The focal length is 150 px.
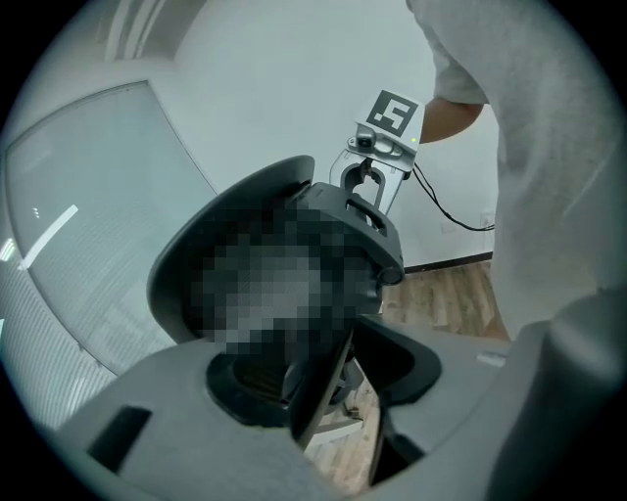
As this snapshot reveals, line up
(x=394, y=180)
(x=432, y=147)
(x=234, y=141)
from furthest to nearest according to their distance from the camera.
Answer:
(x=234, y=141) → (x=432, y=147) → (x=394, y=180)

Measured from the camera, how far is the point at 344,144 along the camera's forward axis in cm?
63.0

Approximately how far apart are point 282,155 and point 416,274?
4.385 ft

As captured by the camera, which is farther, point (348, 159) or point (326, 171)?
point (326, 171)

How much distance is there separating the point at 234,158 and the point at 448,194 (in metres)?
1.378

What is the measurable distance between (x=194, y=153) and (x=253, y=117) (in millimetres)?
431

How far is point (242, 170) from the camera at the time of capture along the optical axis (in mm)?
890

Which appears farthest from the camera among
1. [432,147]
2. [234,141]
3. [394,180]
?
[234,141]

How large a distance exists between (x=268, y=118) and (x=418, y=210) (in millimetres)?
1005

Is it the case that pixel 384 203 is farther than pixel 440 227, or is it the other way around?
pixel 440 227

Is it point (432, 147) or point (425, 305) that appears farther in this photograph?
point (425, 305)

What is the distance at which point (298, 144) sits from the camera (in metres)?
0.697

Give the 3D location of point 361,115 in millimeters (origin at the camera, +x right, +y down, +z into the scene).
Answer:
(69, -197, 170)

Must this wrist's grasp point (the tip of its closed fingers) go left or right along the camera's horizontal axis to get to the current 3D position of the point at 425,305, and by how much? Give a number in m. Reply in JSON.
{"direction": "right", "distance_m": 0.811}

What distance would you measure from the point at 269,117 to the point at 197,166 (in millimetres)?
532

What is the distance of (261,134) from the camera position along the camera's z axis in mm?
705

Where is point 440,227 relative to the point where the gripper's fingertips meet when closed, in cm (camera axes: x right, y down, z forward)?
(82.0, -19.3, 69.9)

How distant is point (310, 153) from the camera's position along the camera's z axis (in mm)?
709

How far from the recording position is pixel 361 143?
0.188 meters

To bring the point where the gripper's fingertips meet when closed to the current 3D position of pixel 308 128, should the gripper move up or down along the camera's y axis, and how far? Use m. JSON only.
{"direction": "up", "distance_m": 0.663}

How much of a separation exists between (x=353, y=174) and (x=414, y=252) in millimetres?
1028

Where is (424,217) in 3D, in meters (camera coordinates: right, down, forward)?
(0.674, -0.191, 0.785)

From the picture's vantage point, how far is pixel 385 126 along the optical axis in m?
0.162

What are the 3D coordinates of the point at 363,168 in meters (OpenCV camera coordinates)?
(0.080, -0.133, 0.222)

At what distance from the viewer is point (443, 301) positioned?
2.773ft

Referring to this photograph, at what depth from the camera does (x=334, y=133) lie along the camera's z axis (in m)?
0.612

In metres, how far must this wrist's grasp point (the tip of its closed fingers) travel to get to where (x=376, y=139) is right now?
0.243
